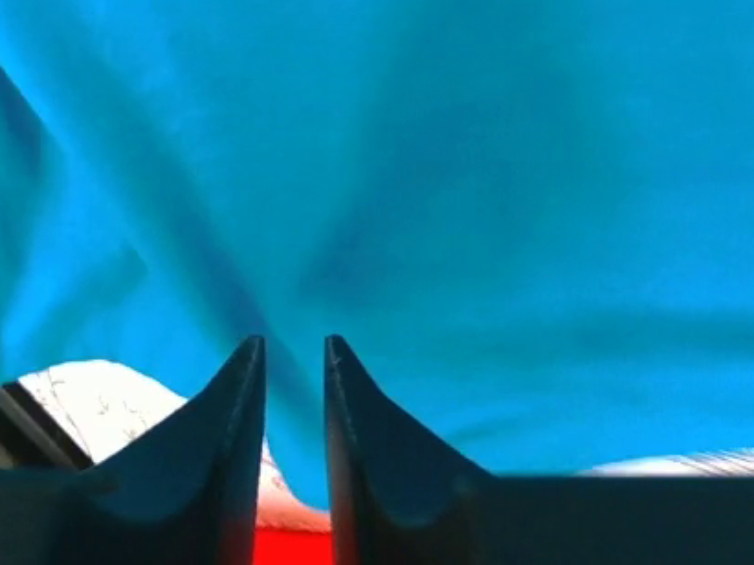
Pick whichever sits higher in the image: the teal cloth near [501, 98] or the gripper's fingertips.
the teal cloth near [501, 98]
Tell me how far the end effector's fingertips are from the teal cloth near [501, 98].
approx. 6.4cm
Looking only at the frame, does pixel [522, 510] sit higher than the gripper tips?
no
